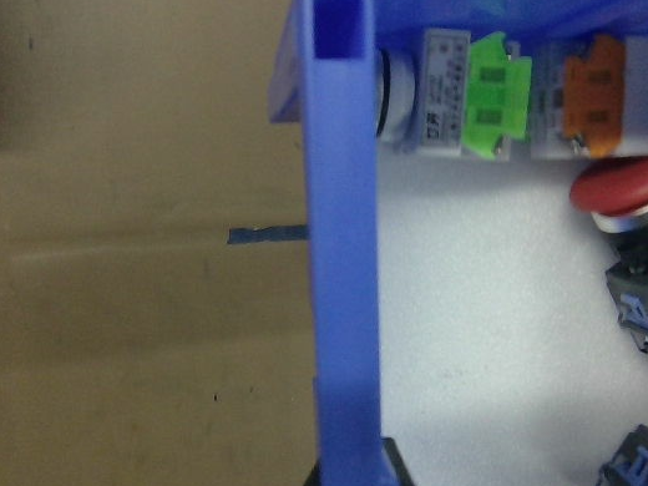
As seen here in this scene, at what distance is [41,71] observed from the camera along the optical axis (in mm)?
324

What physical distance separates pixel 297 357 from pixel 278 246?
0.252 ft

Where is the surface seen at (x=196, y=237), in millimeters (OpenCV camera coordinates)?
(-79, -3, 357)

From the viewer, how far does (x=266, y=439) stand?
1.277ft

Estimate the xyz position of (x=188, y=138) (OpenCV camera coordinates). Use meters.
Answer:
(-0.081, -0.062, 0.346)

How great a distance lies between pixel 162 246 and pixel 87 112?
0.088m

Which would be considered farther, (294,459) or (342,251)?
(294,459)

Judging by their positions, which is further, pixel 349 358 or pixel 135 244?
pixel 135 244

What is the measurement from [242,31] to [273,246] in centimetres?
12.9

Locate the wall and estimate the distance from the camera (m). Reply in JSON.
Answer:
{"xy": [344, 213], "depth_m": 0.096}

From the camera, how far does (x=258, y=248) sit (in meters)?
0.365

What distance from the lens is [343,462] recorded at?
10.4cm

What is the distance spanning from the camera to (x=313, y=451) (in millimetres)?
397

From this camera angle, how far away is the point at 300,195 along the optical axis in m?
0.364

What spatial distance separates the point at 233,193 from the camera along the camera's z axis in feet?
1.169

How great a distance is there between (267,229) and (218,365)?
0.095m

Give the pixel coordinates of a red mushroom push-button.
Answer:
(631, 188)

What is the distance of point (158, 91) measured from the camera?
1.109 ft

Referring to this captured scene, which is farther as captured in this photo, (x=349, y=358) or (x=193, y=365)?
(x=193, y=365)
